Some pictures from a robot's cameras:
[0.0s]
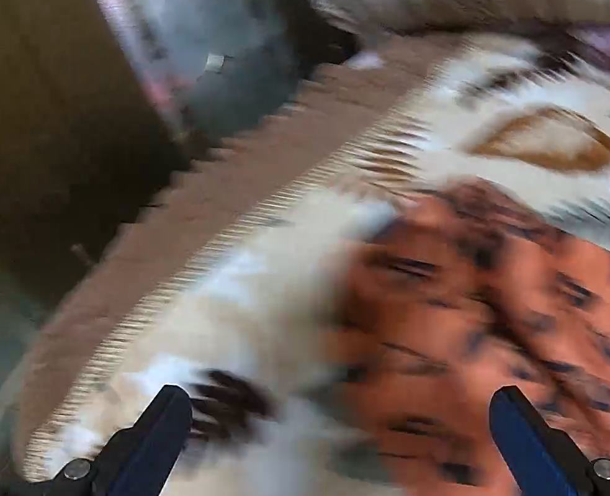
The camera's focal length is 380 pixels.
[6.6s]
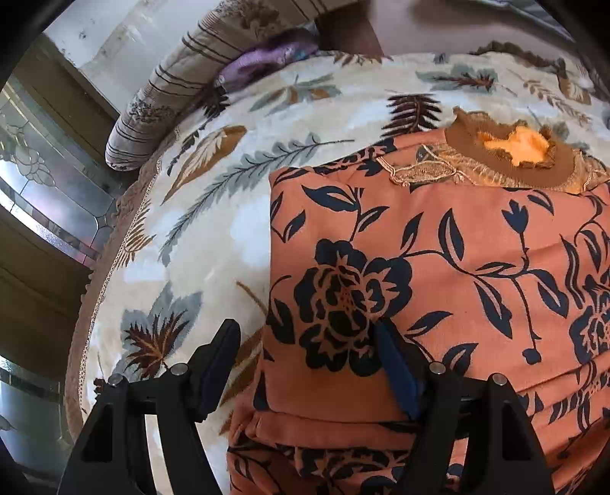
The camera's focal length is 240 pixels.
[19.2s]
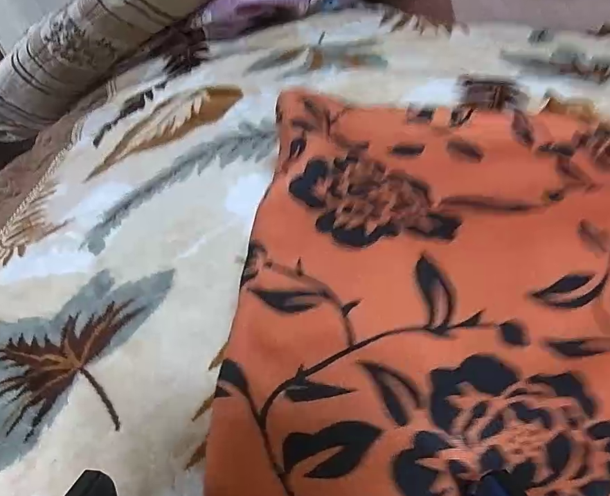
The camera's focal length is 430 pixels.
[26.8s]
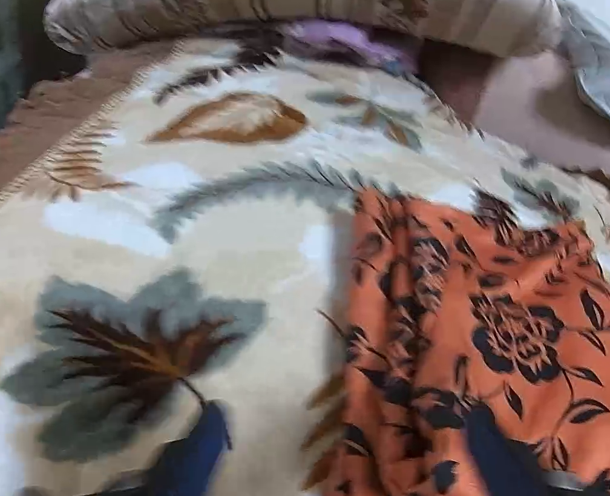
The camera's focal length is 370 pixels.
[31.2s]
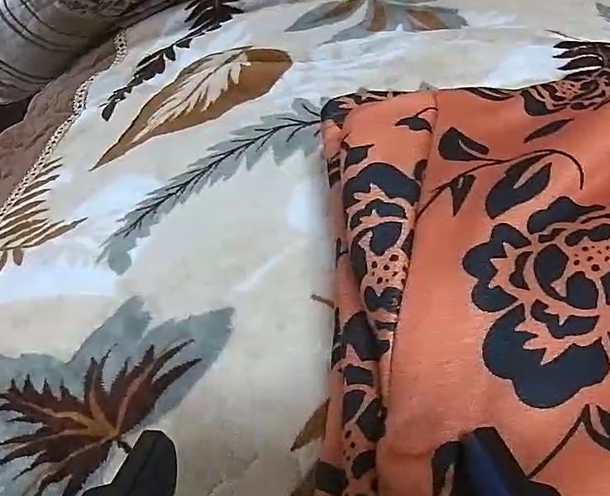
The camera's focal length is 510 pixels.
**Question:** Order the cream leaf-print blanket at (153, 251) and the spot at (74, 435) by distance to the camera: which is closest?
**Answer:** The spot at (74, 435) is closer.

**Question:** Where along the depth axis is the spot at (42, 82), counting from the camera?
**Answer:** That's 58.2 cm.

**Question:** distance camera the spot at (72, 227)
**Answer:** Somewhere near 31.9 cm.

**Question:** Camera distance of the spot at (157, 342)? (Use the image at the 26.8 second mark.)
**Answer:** 19.8 cm, roughly.

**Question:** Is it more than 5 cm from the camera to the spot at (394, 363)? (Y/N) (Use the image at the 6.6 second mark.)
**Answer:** Y

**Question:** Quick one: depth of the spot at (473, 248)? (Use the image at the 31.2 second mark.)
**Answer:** Close to 13.8 cm.

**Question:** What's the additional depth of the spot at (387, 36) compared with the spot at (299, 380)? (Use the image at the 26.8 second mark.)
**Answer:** I'd say 28.0 cm.

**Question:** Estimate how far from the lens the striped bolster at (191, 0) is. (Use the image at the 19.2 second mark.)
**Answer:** I'd estimate 45.8 cm.

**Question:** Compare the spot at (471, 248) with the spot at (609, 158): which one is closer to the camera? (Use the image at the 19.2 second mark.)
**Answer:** the spot at (471, 248)

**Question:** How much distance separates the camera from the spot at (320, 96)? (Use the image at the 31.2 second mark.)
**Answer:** Maybe 33.3 cm.

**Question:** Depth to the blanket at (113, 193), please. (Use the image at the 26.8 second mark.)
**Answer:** Estimated at 28.5 cm.

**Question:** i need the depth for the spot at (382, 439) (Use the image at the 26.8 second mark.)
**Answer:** Close to 15.8 cm.

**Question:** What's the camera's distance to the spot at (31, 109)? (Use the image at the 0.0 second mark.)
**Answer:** About 48.9 cm.

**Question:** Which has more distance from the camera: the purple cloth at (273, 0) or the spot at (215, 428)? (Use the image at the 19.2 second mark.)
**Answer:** The purple cloth at (273, 0) lies farther out.

